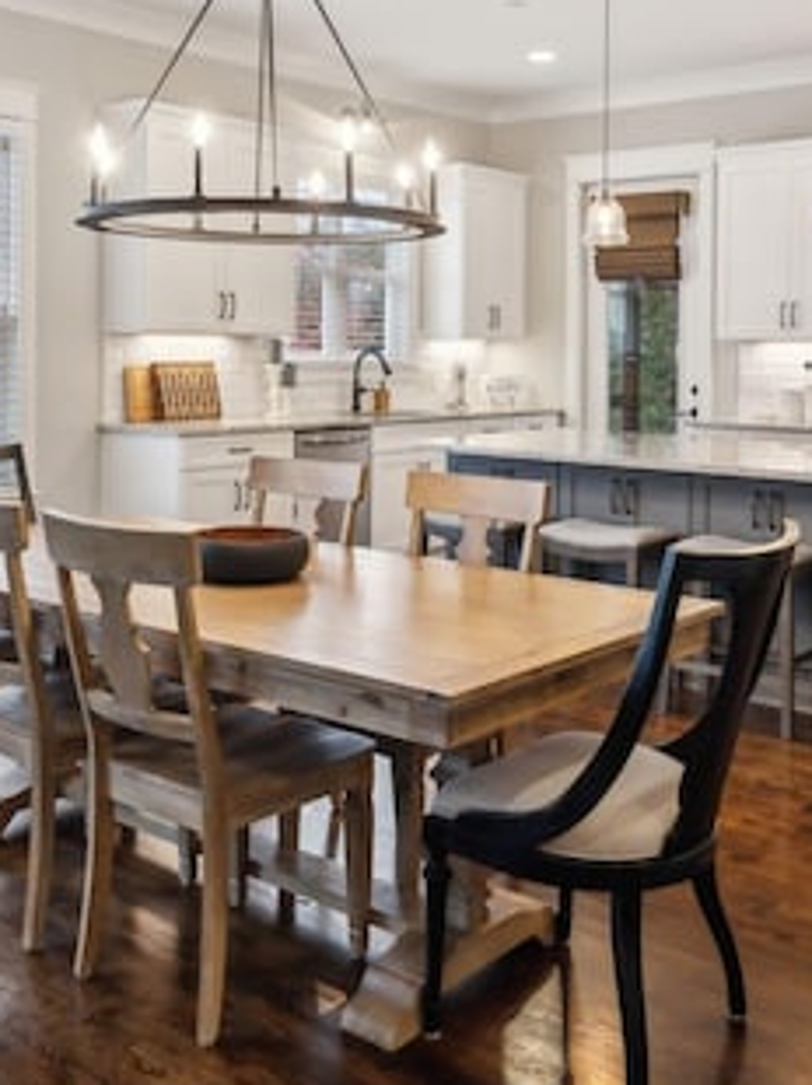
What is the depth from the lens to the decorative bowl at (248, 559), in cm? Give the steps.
Edge pixels: (199, 556), (311, 556)
Real size across the view ≈ 26.4 cm
Size in pixels = 311 − 199 = 112 px
Focal length ≈ 1290 px
Depth = focal length × real size ÷ size in pixels = 1290 × 26.4 ÷ 112 = 304.1 cm
